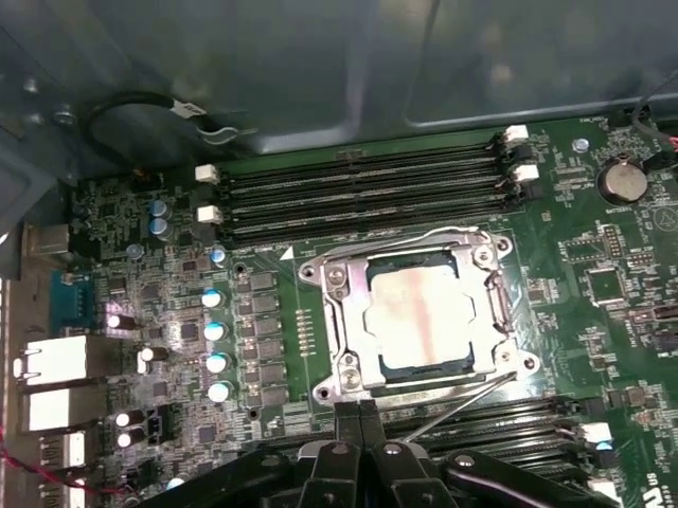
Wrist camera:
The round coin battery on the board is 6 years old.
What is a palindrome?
A palindrome is a word or phrase that reads the same forwards and backwards.
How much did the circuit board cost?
Can't tell from the photo.
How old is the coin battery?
6 years old.
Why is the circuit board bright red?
The circuit board is actually green, not red.
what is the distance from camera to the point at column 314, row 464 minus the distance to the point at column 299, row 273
-3.5 inches
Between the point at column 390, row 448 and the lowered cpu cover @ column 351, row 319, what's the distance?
3.1 inches
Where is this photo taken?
Inside an open computer case.
